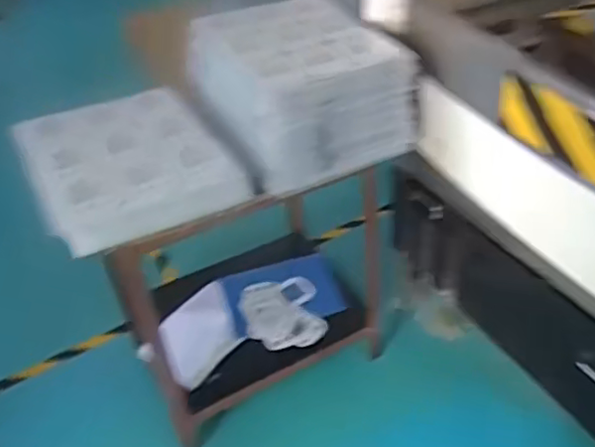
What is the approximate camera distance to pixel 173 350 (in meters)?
1.603

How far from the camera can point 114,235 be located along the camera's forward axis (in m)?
1.137

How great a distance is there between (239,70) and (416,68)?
0.362 meters

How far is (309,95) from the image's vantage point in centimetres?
115.2

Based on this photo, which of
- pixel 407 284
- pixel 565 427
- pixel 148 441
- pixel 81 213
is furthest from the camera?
pixel 407 284

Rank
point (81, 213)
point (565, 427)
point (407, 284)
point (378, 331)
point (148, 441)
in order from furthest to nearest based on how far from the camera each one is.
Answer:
point (407, 284) → point (378, 331) → point (148, 441) → point (565, 427) → point (81, 213)

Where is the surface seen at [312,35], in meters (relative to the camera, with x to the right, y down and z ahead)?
(0.034, -0.381, 1.251)

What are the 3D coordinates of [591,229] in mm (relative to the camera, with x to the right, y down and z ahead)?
(552, 12, 1113)

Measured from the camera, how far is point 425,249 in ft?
6.022

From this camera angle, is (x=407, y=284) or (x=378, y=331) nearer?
(x=378, y=331)

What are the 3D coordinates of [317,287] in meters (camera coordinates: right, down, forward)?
(0.062, 0.174, 1.741)

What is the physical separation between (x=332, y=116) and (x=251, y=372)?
0.697 metres

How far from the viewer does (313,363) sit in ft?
5.358

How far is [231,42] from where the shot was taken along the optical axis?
3.927 feet

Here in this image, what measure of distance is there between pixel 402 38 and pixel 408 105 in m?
0.145

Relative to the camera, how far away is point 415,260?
1.834m

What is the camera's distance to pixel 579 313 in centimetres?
128.1

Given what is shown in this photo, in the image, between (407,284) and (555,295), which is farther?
(407,284)

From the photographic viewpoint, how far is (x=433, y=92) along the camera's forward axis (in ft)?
4.148

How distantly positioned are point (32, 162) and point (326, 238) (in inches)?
36.78

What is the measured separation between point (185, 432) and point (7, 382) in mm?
533

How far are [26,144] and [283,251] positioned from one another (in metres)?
0.805

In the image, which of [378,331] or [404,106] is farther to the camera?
[378,331]
